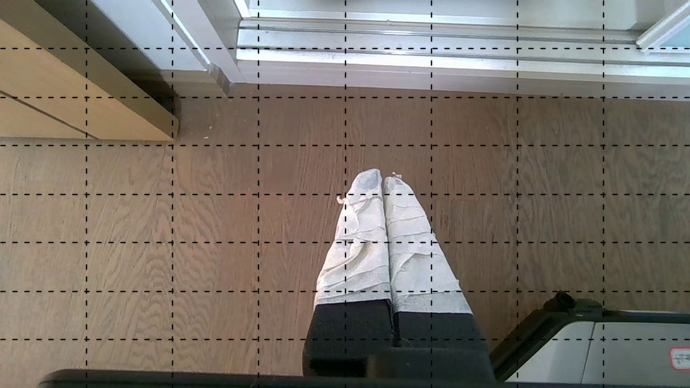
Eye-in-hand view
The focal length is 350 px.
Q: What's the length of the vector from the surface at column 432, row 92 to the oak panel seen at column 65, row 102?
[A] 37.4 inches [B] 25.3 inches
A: B
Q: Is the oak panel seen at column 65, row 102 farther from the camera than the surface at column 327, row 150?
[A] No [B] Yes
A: A
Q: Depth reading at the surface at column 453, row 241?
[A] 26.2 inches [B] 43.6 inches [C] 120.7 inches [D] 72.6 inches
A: A
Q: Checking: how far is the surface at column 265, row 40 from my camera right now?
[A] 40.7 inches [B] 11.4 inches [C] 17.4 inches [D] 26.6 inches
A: D
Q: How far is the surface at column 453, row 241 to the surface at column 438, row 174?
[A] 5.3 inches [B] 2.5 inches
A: A
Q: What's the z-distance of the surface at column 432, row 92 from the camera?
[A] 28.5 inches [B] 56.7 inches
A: A
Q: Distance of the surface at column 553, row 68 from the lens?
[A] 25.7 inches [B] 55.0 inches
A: A
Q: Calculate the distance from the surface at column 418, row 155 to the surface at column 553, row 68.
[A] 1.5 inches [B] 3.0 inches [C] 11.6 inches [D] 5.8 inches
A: C
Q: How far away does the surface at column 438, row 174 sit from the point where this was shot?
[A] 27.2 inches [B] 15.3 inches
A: A
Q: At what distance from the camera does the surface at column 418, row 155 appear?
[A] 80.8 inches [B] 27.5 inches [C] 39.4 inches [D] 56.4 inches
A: B
